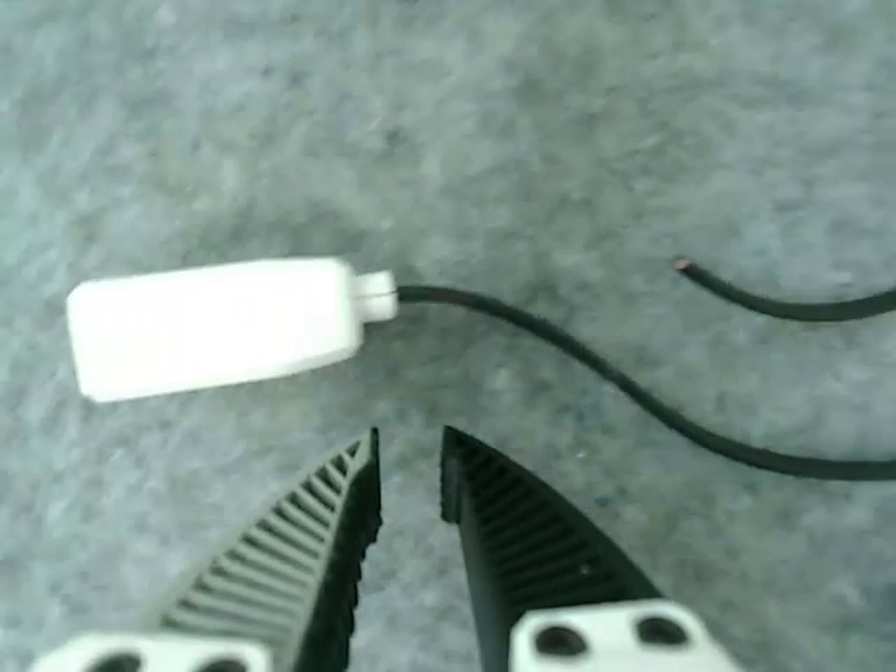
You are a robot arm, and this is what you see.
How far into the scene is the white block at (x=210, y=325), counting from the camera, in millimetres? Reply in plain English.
The white block at (x=210, y=325) is at a depth of 113 mm.

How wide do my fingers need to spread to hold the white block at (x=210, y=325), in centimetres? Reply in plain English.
The white block at (x=210, y=325) has a width of 2 cm.

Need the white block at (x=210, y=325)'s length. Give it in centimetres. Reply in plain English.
The length of the white block at (x=210, y=325) is about 6 cm.

